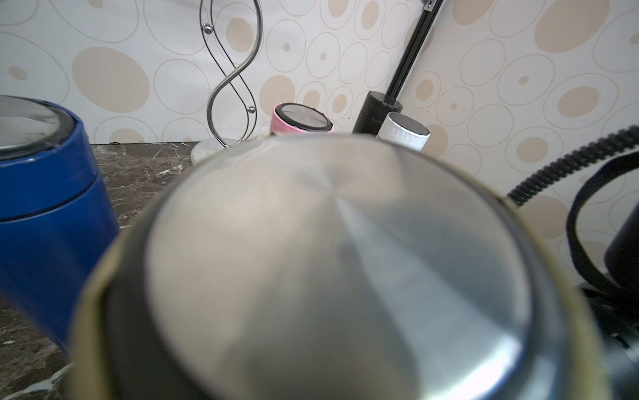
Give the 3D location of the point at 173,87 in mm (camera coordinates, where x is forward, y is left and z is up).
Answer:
(458, 295, 217)

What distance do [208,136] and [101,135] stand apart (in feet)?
0.646

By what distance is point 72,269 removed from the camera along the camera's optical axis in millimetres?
137

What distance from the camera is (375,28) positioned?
62.0 centimetres

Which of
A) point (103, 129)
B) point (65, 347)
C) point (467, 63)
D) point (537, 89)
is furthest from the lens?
point (467, 63)

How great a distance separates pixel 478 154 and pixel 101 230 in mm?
792

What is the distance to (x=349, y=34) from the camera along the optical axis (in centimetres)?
59.2

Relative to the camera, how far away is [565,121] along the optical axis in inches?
19.48

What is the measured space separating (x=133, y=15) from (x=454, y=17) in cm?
76.5

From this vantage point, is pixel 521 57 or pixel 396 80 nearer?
pixel 521 57

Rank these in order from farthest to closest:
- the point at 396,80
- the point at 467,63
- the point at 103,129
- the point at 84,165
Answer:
the point at 396,80
the point at 467,63
the point at 103,129
the point at 84,165

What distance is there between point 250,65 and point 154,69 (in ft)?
0.625

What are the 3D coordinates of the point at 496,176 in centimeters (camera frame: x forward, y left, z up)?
(61.1, -49.4, 6.1)

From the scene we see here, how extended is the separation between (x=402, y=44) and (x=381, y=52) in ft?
0.268

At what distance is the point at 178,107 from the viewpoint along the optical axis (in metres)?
0.486

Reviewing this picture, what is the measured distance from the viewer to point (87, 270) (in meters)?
0.146

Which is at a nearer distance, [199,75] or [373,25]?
[199,75]

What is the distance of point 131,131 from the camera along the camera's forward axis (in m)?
0.463

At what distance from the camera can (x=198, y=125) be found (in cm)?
53.0

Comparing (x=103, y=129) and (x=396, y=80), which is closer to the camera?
(x=103, y=129)

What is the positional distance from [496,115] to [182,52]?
75.7cm

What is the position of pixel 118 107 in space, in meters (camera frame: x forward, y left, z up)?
(0.430, 0.384, 0.167)

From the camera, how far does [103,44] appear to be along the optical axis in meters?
0.370
